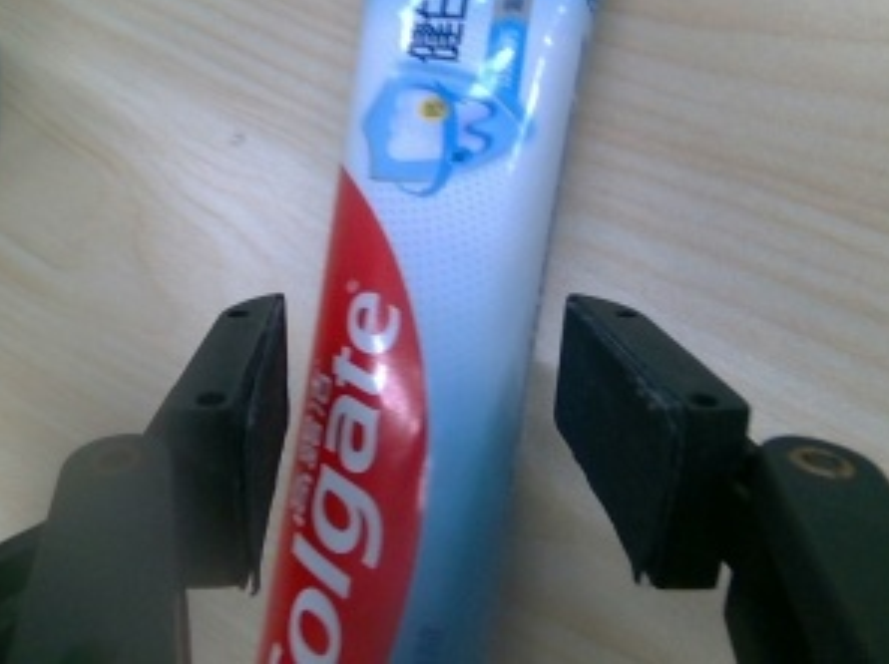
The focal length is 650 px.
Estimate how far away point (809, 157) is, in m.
0.133
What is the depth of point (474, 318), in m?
0.109
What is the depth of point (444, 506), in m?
0.100
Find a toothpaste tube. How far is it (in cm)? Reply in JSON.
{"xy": [480, 10], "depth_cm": 13.1}
